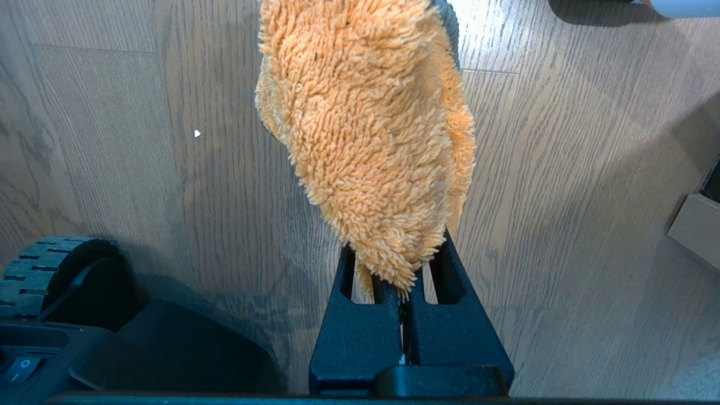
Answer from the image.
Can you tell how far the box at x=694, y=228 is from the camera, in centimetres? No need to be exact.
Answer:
41cm
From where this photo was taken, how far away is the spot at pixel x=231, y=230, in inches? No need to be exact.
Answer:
18in
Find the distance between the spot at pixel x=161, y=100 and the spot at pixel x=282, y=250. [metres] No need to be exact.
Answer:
0.22m
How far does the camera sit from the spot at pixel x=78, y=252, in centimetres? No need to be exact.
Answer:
40cm
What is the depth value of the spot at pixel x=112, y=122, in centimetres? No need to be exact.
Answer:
40cm
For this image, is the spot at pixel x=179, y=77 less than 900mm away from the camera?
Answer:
Yes
